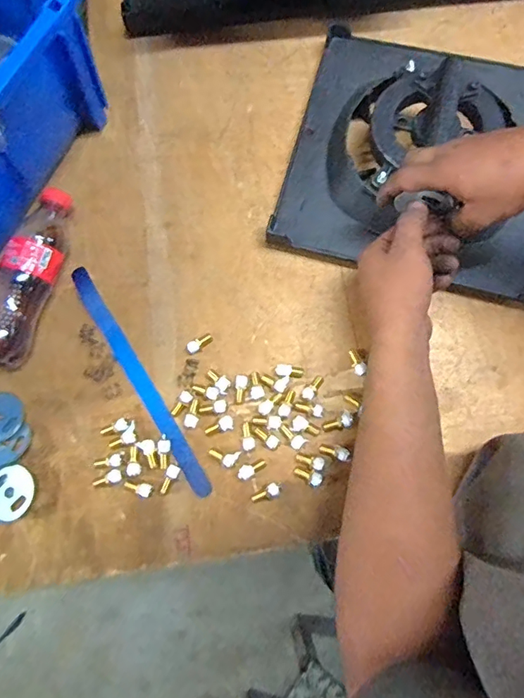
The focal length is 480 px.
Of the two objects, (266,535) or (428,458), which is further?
(266,535)

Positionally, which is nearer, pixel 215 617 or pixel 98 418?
pixel 98 418

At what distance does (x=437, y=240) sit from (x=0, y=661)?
1.304m

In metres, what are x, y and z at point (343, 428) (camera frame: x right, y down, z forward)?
(0.081, 0.077, 0.481)

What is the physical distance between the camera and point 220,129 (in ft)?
1.841

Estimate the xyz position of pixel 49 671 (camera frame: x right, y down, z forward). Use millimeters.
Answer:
(-471, 711, 1146)

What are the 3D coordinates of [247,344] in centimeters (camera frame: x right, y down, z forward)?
(-1.5, -0.7, 50.9)

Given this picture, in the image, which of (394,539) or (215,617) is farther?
(215,617)

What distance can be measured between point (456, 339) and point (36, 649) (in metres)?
1.196

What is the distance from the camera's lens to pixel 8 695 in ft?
3.757

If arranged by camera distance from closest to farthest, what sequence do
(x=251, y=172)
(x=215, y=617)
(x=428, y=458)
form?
(x=428, y=458), (x=251, y=172), (x=215, y=617)

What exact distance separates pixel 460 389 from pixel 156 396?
31.1cm

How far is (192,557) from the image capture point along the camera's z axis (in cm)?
47.3

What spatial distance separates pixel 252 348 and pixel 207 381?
0.058 m

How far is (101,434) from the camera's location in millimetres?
494

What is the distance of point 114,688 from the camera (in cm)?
112.1

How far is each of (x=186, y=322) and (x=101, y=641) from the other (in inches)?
38.75

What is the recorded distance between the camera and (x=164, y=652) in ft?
3.597

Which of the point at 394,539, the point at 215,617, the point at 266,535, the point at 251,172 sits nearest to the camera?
the point at 394,539

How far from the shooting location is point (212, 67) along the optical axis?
0.579 m

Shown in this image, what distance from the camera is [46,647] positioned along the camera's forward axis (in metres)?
1.162

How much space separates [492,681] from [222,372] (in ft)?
1.083

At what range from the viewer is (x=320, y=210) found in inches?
20.65
